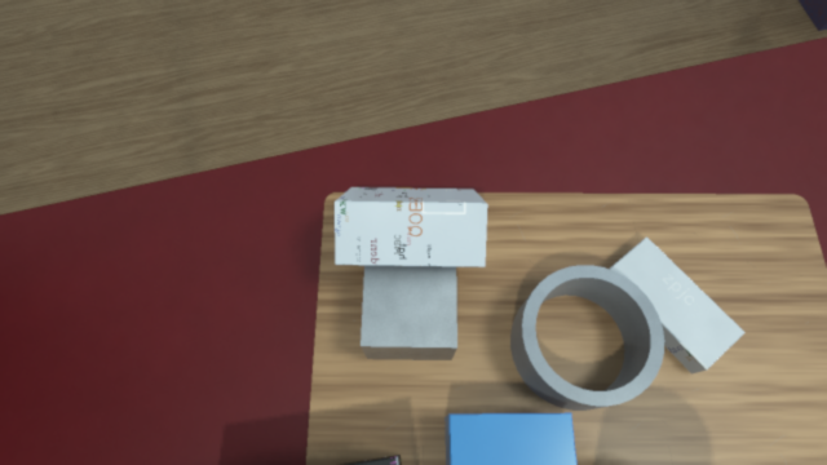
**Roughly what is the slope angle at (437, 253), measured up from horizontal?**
32°.

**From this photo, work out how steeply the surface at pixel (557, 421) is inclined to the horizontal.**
1°.

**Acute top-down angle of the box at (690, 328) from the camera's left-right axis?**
51°.

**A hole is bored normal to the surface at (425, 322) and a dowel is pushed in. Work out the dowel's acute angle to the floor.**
90°.

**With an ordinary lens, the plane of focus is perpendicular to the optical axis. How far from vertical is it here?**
69°.

